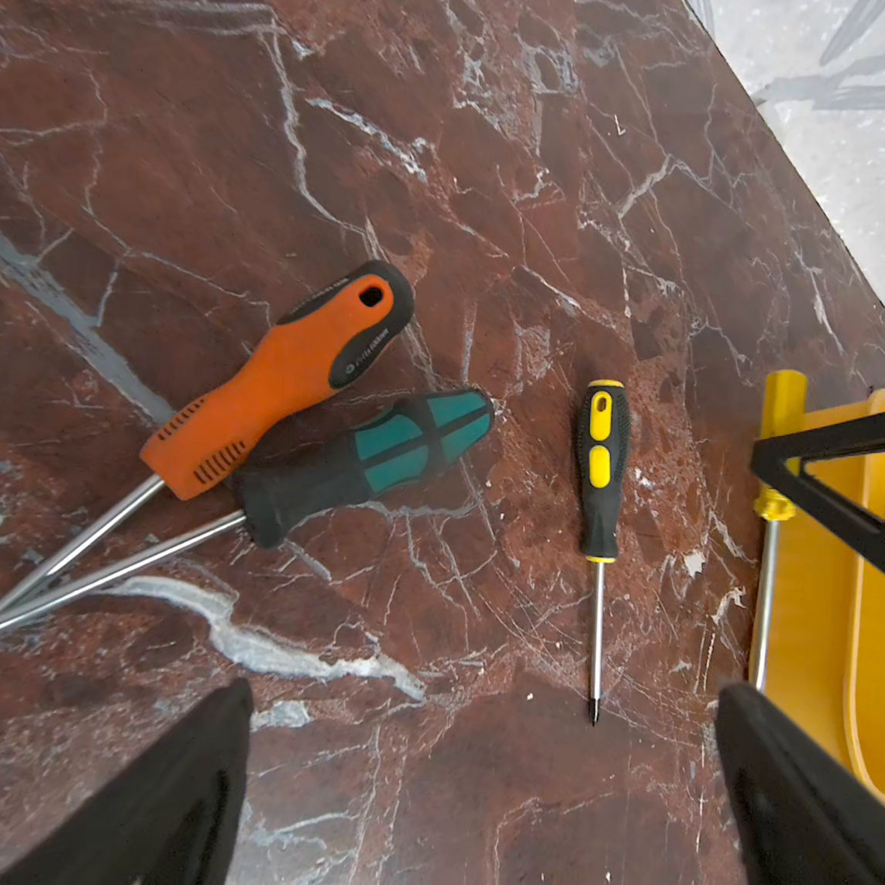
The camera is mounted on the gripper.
**Question:** Can you estimate how long the orange-and-black handle near [320, 347] is (m)?
**Answer:** 0.097 m

**Question:** How far does the camera sit from the black-and-yellow screwdriver near [604, 421] (m)?
**Answer:** 0.253 m

**Question:** What's the length of the vector from the black-and-yellow screwdriver near [604, 421] to the orange-and-black handle near [320, 347] (m)?
**Answer:** 0.142 m

